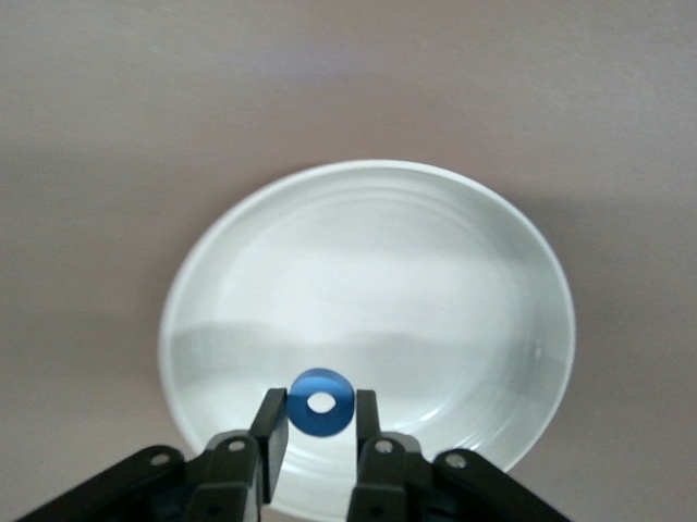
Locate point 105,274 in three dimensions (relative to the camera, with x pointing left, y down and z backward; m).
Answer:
(0.123, 0.006, -0.209)

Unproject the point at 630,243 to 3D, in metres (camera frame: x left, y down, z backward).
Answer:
(-0.145, -0.010, -0.217)

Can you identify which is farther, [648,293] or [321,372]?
[648,293]

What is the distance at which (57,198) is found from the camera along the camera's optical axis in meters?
0.197

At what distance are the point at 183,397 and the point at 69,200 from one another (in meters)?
0.109

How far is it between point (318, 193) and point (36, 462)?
0.229 m

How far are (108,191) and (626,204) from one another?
0.832 ft

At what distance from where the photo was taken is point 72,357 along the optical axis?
22.2 cm

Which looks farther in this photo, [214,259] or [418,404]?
[418,404]

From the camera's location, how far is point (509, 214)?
0.606ft

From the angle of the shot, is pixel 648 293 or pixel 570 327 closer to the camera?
pixel 570 327

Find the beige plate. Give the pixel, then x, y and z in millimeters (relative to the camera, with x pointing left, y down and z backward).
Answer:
[436,273], at (-42, 5, -211)

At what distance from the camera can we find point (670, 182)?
20.8 cm

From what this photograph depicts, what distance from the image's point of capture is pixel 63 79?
0.596ft

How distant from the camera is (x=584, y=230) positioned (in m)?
0.213

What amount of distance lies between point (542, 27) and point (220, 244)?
171mm

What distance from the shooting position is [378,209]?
19.8cm

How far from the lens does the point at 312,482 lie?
23.8 centimetres
